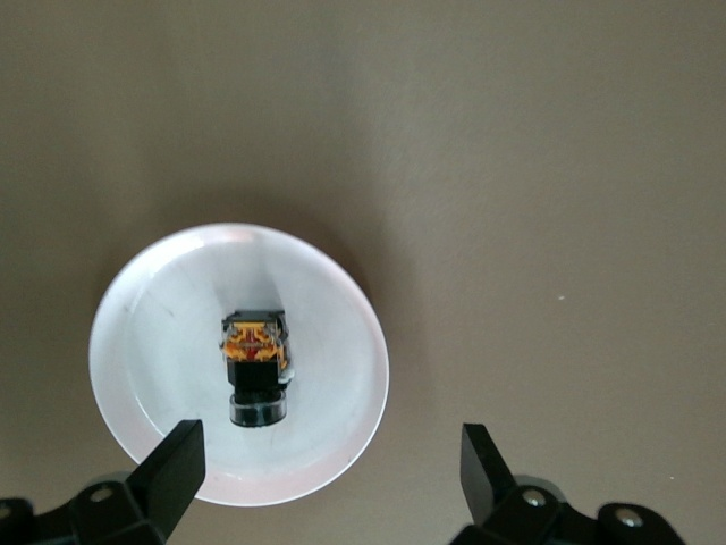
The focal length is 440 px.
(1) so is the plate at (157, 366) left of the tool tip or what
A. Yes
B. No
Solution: A
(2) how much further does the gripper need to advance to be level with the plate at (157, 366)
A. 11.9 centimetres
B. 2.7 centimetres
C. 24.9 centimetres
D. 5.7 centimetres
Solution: A
